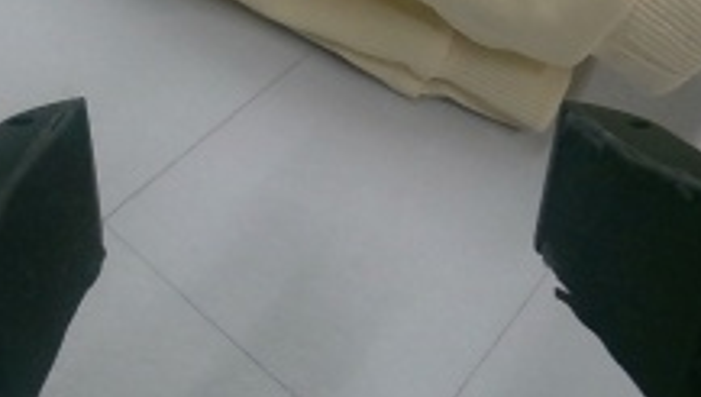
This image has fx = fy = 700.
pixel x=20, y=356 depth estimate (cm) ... 8.0
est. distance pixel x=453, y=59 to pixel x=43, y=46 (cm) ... 11.9
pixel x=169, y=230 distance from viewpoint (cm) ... 17.5
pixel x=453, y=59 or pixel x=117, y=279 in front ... pixel x=117, y=279
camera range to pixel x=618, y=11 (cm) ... 17.5
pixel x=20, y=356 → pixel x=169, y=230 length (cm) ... 9.6
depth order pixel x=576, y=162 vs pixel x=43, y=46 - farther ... pixel x=43, y=46
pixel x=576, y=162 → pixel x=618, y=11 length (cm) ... 8.5
